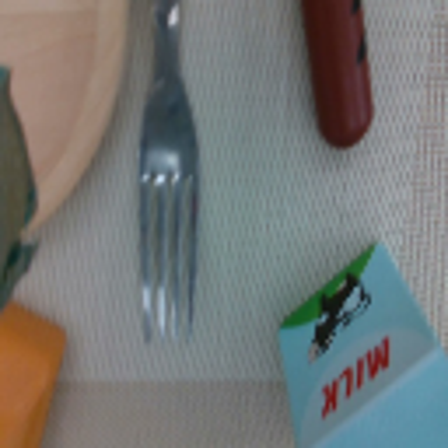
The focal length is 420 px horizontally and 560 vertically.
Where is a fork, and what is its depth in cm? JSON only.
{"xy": [162, 176], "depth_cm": 15.5}
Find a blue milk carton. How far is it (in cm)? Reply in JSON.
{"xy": [365, 358], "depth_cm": 13.0}
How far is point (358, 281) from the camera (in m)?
0.153
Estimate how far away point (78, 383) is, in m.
0.173
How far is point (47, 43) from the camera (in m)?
0.145
